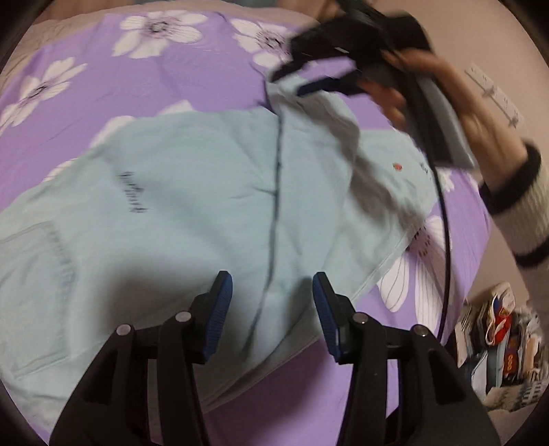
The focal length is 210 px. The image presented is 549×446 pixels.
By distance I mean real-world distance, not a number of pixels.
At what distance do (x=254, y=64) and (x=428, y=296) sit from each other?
18.08 inches

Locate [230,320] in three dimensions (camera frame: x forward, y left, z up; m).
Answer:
(0.110, 0.027, -0.056)

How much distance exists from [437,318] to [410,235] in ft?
0.335

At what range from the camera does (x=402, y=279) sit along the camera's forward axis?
17.1cm

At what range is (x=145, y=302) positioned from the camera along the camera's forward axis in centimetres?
10.1

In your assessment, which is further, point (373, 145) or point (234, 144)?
point (373, 145)

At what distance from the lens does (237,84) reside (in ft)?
0.845

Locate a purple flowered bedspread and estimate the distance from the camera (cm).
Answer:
(137, 86), 19.7 cm

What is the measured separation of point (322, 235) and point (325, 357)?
0.298ft

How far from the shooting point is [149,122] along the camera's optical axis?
139 mm

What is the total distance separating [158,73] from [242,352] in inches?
14.34

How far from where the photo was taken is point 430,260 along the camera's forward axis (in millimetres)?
199

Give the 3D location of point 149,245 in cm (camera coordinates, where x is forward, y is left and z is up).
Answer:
(11.5, 7.9, -1.4)

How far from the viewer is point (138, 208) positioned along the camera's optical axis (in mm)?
120

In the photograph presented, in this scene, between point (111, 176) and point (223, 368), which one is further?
point (111, 176)

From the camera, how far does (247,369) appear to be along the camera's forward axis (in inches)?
3.90

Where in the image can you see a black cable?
(446, 240)

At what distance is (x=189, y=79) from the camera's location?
23.2cm

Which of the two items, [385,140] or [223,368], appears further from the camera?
[385,140]
